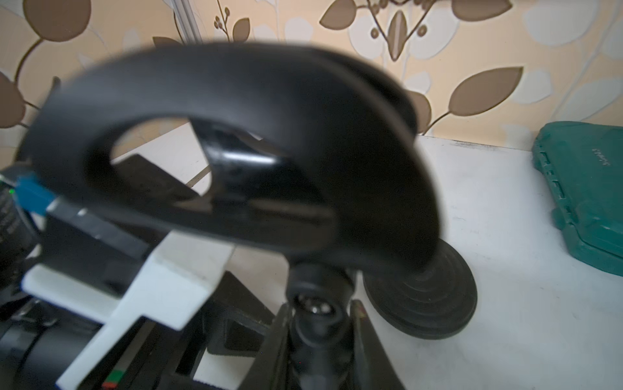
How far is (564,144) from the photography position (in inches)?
11.89

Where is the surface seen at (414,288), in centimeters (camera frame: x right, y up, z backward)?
(9.8, -9.0, -21.7)

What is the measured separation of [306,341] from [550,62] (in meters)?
0.533

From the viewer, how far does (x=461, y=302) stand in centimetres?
20.7

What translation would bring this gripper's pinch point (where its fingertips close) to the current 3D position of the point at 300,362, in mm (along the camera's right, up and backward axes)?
(-5, 3, 31)

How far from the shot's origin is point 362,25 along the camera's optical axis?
43.6cm

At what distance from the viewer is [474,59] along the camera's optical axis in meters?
0.392

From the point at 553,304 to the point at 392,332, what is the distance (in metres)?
0.157

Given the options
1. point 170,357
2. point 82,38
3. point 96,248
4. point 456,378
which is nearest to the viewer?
point 96,248

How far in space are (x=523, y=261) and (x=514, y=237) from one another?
1.26 inches

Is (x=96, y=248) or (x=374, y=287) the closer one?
(x=96, y=248)

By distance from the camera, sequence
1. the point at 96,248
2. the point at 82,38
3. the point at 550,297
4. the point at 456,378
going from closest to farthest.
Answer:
the point at 96,248
the point at 456,378
the point at 550,297
the point at 82,38

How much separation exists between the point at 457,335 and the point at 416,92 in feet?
1.377

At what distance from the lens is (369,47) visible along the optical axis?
0.453 m

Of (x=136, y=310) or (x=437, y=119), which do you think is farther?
(x=437, y=119)

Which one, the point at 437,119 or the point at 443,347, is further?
the point at 437,119

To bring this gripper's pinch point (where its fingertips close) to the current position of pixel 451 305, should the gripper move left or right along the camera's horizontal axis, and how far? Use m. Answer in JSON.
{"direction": "right", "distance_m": 0.126}

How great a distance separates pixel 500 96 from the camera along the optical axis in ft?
1.316

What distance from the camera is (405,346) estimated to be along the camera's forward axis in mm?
197

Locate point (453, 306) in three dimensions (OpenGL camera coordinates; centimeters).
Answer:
(12.9, -10.1, -20.5)

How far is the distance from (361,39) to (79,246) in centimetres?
51.7

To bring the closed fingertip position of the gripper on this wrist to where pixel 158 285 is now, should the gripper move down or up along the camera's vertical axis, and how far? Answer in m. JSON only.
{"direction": "up", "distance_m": 0.018}

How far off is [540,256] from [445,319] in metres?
0.144

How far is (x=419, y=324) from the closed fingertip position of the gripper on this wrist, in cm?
15.4

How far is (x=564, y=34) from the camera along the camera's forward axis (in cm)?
33.0

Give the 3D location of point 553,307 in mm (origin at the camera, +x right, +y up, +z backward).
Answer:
(224, -104, -206)

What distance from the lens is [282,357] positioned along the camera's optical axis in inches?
2.37
